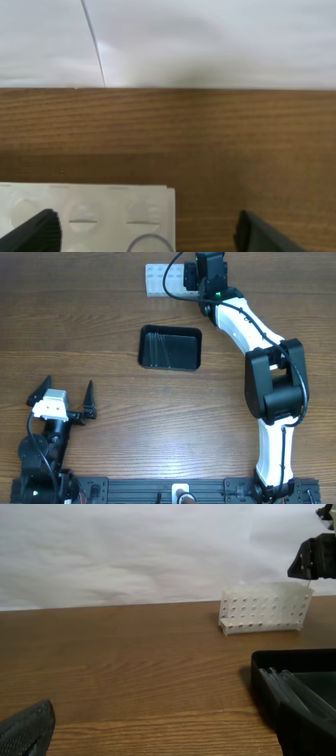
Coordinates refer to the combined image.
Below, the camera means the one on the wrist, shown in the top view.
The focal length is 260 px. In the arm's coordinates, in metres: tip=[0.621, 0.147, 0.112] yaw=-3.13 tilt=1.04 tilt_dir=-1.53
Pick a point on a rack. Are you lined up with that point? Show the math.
Rack: at (108, 238)
Going straight down, the gripper lands at: (151, 243)
Offset right in the picture ≈ -0.021 m
Offset up in the picture ≈ 0.001 m
Picture right, in the arm's axes = (cos(yaw), sin(yaw)) = (cos(-3.13), sin(-3.13)) = (-1.000, -0.012)
Picture up, in the arm's axes = (-sin(yaw), cos(yaw)) = (0.012, -1.000)
Move = offset right × picture right + offset up × picture up = -0.021 × (-1.000, -0.012) + 0.001 × (0.012, -1.000) = (0.021, -0.001) m
Goal = tip + move = (0.621, 0.147) + (0.021, -0.001) = (0.642, 0.146) m
Distance to move = √(0.021² + (-0.001)²) = 0.021 m
Lined up (within 0.02 m)? 0.021 ≥ 0.02, so no
